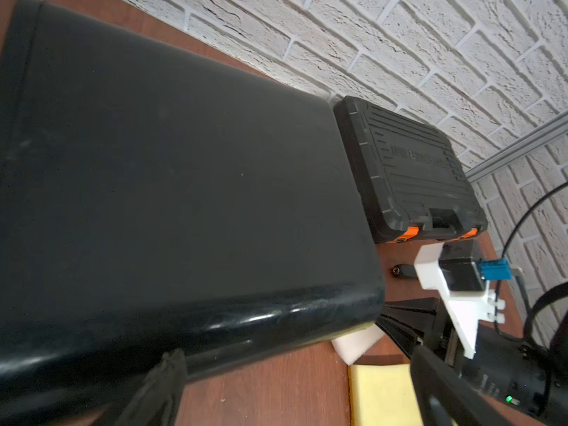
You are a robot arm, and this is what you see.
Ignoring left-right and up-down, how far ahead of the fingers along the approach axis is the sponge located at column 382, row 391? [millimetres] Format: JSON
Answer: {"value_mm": 121}
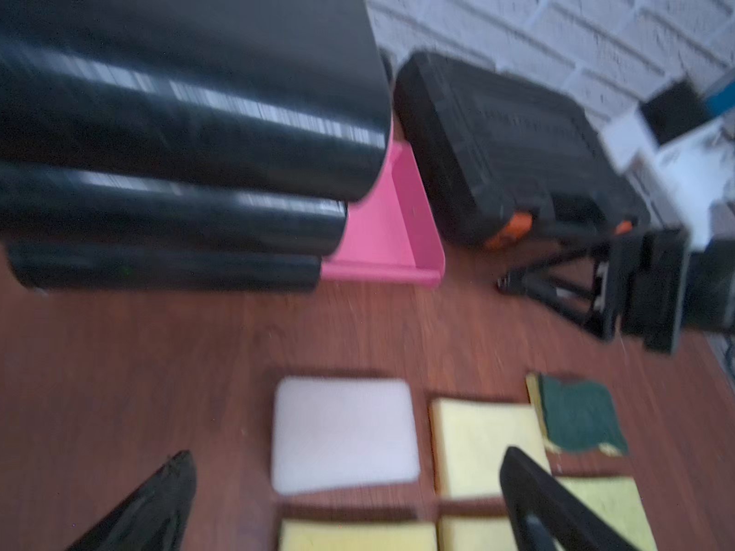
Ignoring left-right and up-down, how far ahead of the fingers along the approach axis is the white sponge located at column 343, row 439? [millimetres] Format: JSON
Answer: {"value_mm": 96}
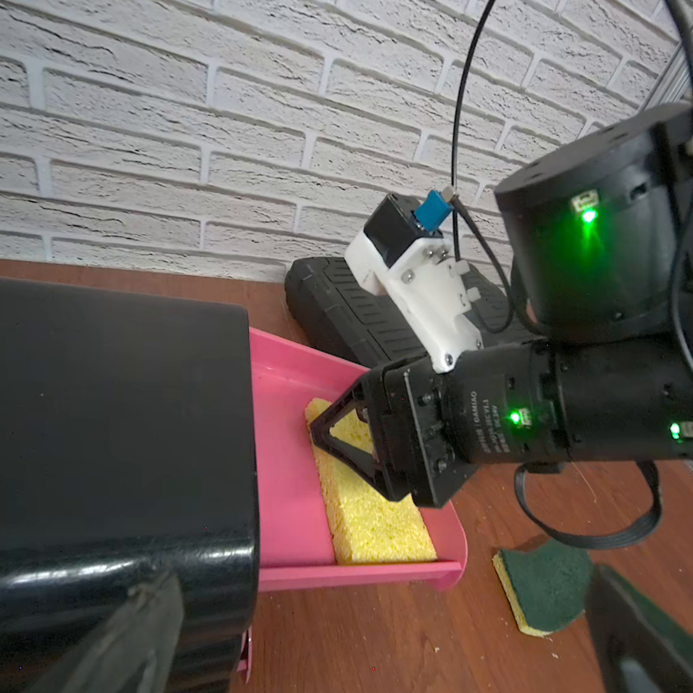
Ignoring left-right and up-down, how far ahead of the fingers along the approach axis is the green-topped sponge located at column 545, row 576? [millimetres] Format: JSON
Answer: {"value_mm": 195}
